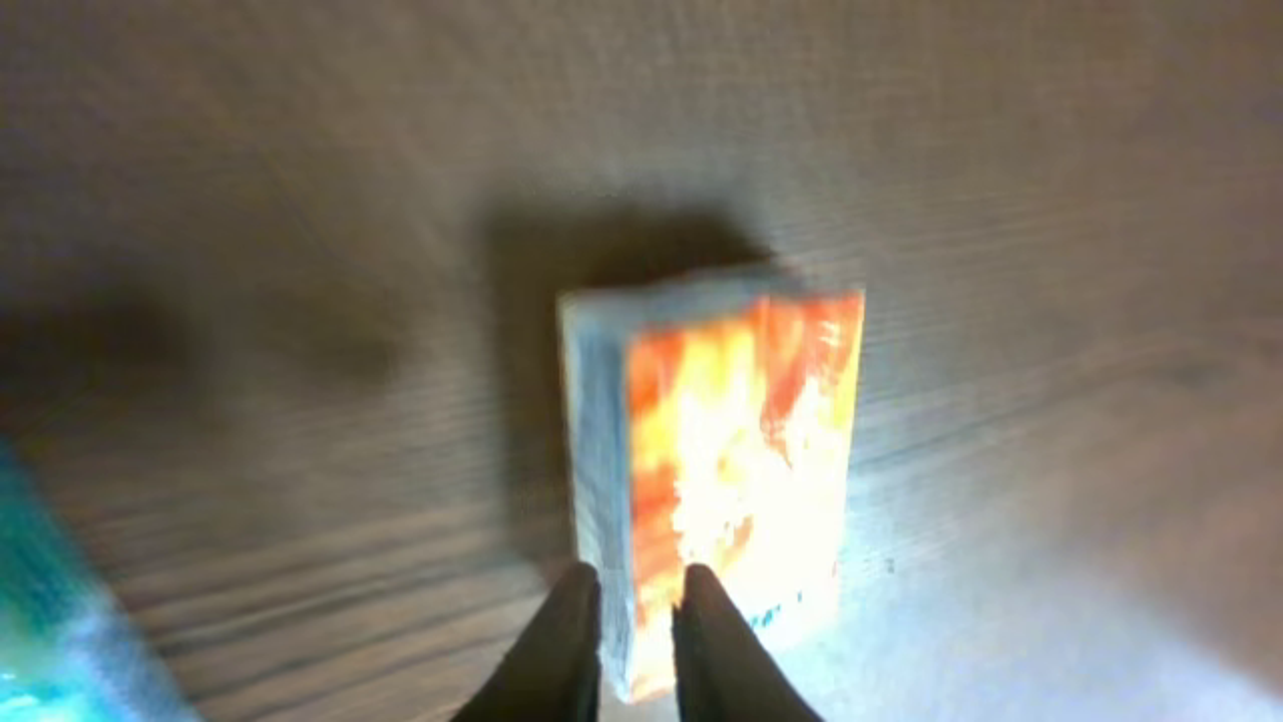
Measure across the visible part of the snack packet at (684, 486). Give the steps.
Physical span ≈ 5.3 cm
Opposite edges: (574, 494), (844, 475)
Span in pixels = sqrt((844 - 574)^2 + (494 - 475)^2) = 271 px
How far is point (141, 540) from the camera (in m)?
0.101
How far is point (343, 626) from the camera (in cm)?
12.0
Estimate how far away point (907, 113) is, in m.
0.139
